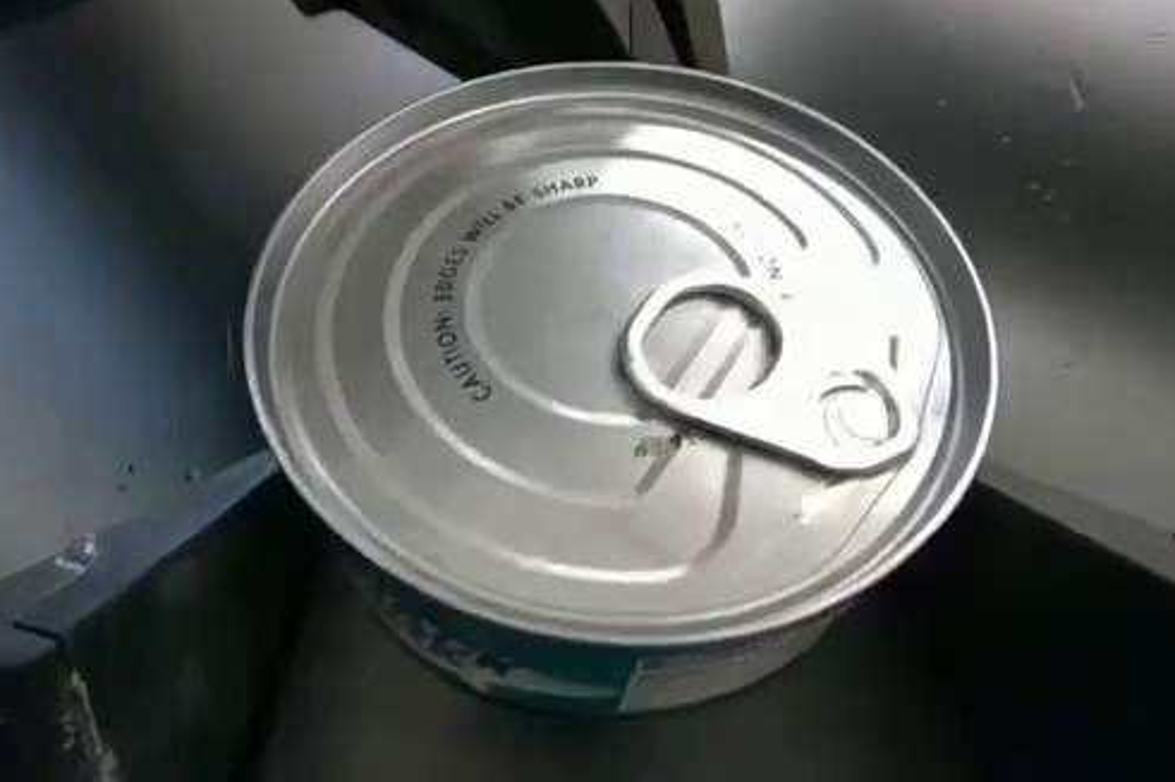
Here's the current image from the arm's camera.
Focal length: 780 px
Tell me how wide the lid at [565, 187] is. That'd be about 8.4cm.
